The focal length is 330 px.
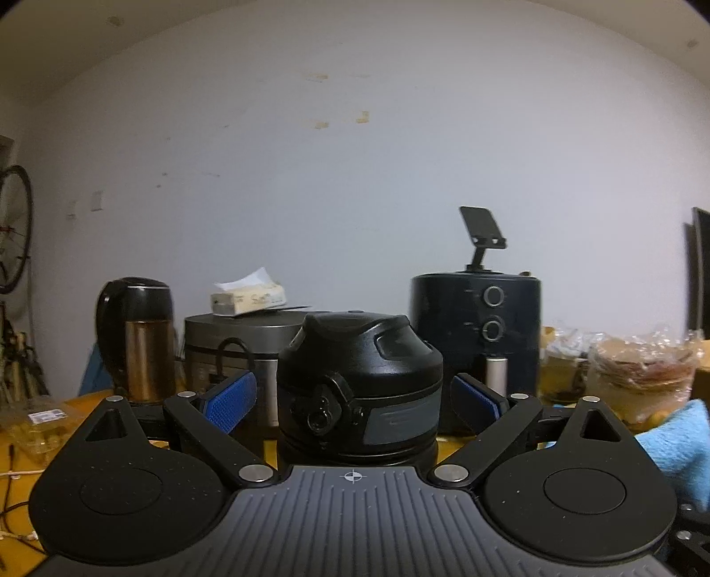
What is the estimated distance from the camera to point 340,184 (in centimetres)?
97.6

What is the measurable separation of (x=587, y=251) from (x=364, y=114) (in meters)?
0.867

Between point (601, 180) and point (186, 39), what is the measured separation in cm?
186.2

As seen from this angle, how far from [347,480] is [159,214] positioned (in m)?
1.278

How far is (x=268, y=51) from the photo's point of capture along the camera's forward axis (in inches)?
39.21

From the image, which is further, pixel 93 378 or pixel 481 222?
pixel 93 378

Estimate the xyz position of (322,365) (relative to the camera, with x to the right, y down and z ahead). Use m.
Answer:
(-0.009, 0.021, 0.100)

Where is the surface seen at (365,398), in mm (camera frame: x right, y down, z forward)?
(4, 30, 97)

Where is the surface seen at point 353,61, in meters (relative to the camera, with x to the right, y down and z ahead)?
(0.001, -0.848, 0.960)

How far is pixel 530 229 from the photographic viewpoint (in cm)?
90.8

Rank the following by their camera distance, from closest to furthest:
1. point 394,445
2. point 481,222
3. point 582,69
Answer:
point 394,445, point 481,222, point 582,69

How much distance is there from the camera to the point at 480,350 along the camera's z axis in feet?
1.656

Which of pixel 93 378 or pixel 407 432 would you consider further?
pixel 93 378

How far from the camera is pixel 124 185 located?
1076 mm

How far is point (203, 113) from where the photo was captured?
1031mm

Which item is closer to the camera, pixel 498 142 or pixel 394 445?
pixel 394 445

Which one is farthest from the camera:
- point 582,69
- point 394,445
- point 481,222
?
point 582,69

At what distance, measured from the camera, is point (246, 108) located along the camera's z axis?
1010mm

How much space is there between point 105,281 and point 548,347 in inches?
60.81

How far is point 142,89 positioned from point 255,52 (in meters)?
0.596

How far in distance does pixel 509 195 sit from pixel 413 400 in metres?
1.003

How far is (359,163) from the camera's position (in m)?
0.968

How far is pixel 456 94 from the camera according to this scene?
0.921 meters
